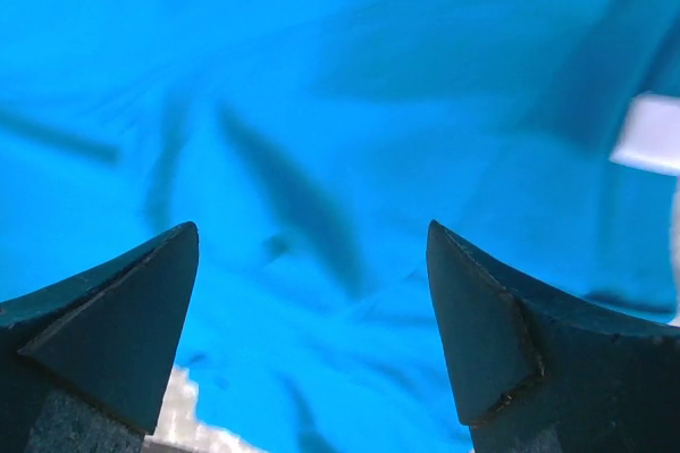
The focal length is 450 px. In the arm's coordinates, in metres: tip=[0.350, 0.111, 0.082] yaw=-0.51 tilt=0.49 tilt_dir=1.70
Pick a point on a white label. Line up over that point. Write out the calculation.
White label: at (649, 133)
Spot straight below the gripper: (360, 152)
Gap right in the picture ≈ 0.108 m
Gap up in the picture ≈ 0.025 m
Picture right, in the arm's axes = (cos(yaw), sin(yaw)) = (cos(-0.51), sin(-0.51)) = (0.873, -0.488)
Picture up, in the arm's axes = (-sin(yaw), cos(yaw)) = (0.488, 0.873)
Move = gap right · picture right + gap up · picture up = 0.108 · (0.873, -0.488) + 0.025 · (0.488, 0.873) = (0.106, -0.031) m
Target = tip + move = (0.350, 0.111) + (0.106, -0.031) = (0.456, 0.080) m
Distance to move = √(0.106² + (-0.031)²) = 0.110 m
Lined up before moving (within 0.02 m)? 0.110 ≥ 0.02, so no
